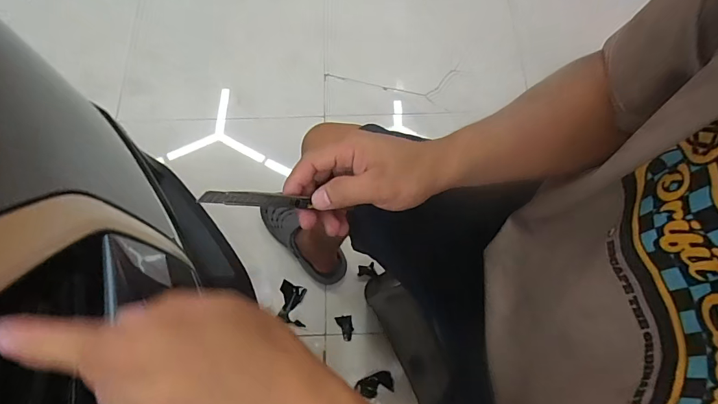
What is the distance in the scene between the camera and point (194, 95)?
1.206m

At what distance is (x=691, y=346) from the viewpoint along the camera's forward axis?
0.241 metres

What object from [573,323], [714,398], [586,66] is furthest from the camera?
[586,66]

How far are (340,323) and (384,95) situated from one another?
2.064 ft

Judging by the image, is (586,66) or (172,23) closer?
(586,66)

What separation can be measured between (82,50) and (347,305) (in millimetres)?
1052

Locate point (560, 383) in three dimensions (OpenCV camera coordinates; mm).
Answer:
(159, 143, 320)

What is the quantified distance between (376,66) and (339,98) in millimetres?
297

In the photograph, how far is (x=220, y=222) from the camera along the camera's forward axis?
102.1 centimetres

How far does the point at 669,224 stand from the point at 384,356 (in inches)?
30.17

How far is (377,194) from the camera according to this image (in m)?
0.311

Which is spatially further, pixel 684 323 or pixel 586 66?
pixel 586 66

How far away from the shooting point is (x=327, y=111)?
115.2 cm

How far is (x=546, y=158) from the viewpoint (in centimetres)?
37.2

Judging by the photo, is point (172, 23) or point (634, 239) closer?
point (634, 239)

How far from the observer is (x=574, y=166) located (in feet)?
1.265

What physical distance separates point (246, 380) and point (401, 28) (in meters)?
1.268

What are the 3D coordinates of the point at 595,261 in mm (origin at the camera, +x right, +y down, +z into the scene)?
(186, 46, 319)

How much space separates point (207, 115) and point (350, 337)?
0.771 metres

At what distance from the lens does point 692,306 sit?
245 mm

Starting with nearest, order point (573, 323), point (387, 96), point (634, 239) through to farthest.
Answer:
point (634, 239) → point (573, 323) → point (387, 96)

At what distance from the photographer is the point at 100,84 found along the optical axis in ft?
3.829

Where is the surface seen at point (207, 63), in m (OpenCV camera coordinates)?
(-0.455, -0.416, 1.206)
